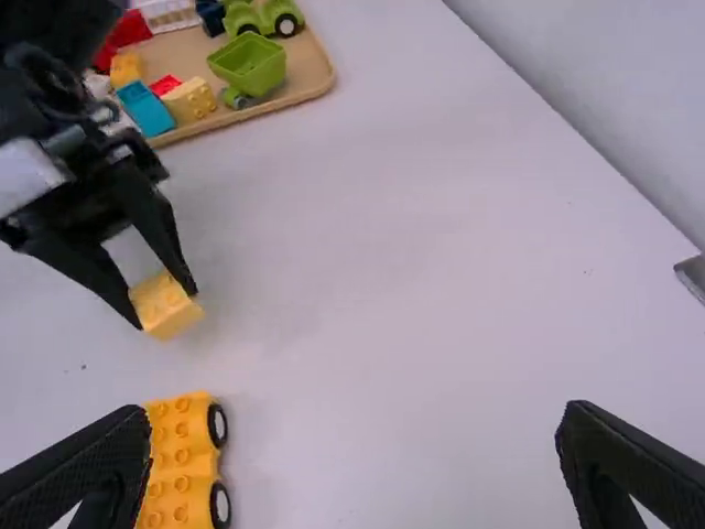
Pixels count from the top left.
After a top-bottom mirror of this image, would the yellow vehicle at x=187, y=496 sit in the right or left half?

Left

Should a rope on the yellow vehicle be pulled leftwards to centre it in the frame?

No

